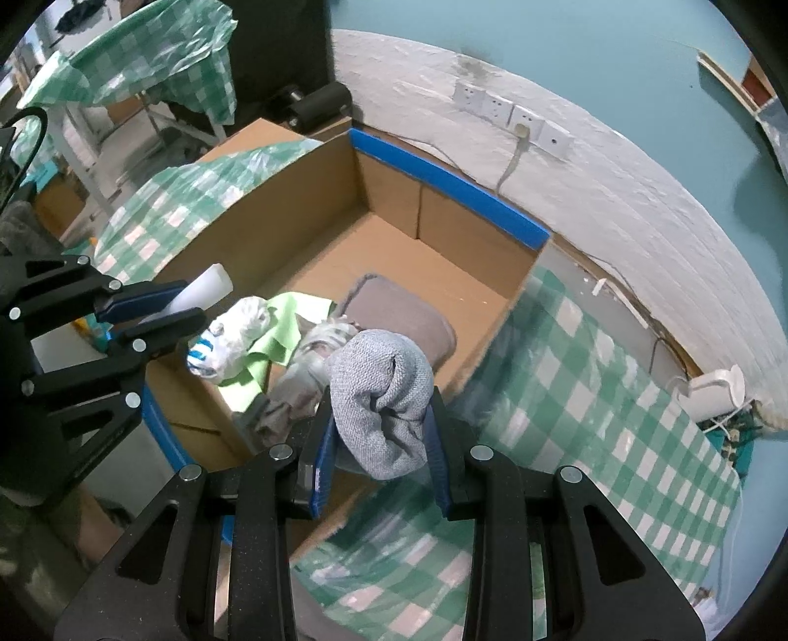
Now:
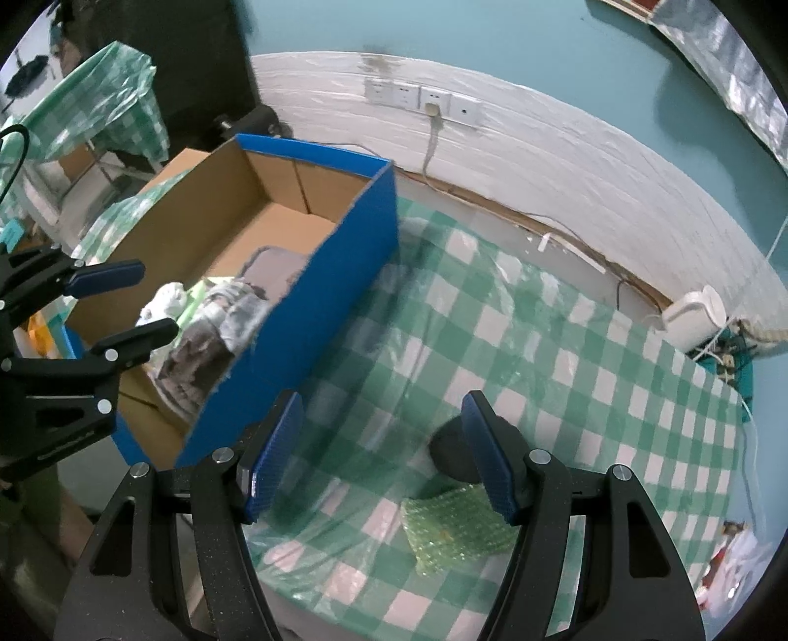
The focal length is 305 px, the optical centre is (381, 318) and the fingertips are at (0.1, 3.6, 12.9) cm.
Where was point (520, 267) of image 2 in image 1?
[612, 348]
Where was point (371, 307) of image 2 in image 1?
[483, 370]
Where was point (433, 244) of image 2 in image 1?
[546, 310]
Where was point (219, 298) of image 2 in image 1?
[322, 346]
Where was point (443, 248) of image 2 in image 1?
[554, 316]
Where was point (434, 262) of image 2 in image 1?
[546, 331]
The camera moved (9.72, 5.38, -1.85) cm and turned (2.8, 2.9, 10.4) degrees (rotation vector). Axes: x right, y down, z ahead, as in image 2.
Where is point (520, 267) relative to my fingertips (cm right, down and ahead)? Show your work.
Same point in image 1: (612, 348)
Lens distortion: too large to triangulate
Estimated depth ≈ 29.2 cm
Right of the camera ≈ 14.6 cm
Down from the camera ≈ -5.4 cm
Offset = (right, down, depth) − fingertips = (14.6, -5.4, 29.2) − (0.1, 3.6, 12.9) = (14.5, -9.0, 16.3) cm
Between the fingers? no
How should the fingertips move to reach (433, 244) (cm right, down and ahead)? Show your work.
Same point in image 1: (546, 310)
Lens distortion: too large to triangulate
Estimated depth ≈ 30.8 cm
Right of the camera ≈ 5.5 cm
Down from the camera ≈ -7.7 cm
Offset = (right, down, depth) − fingertips = (5.5, -7.7, 30.8) − (0.1, 3.6, 12.9) = (5.4, -11.3, 17.9) cm
Between the fingers? no
